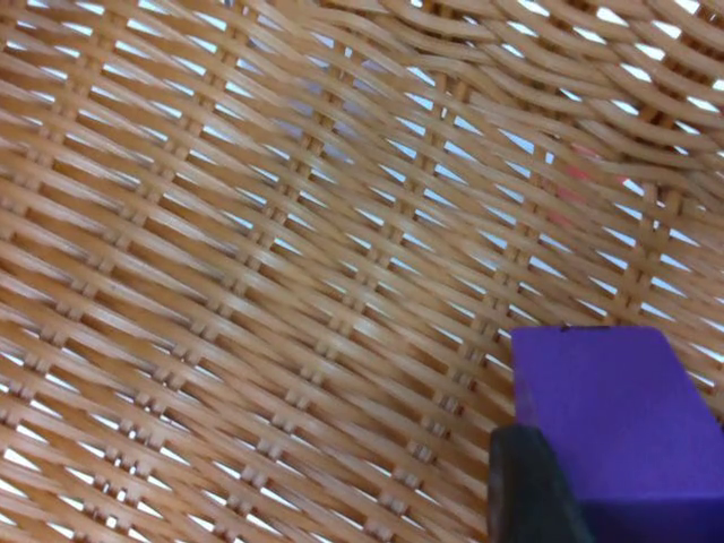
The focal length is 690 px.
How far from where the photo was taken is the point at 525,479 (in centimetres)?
9.5

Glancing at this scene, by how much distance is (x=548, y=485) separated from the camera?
0.093m

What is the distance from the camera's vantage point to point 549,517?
0.085 metres

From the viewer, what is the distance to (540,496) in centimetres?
9.0

